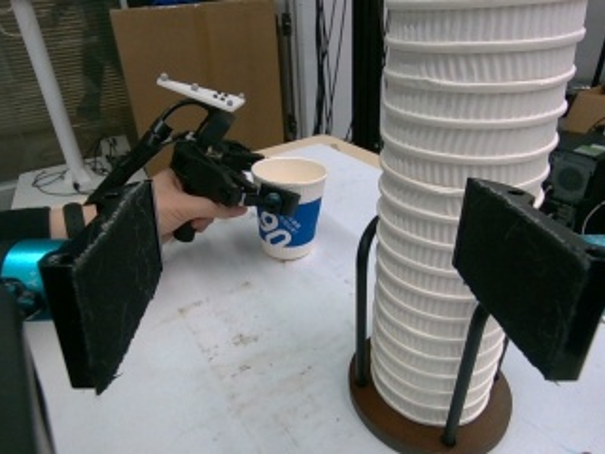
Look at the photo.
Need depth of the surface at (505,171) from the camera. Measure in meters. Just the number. 0.180
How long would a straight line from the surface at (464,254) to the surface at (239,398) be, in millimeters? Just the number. 239
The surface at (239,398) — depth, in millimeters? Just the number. 295
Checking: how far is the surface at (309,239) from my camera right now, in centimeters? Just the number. 44.1
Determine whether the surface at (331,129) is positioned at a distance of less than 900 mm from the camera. no
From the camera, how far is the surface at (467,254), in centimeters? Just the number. 10.3
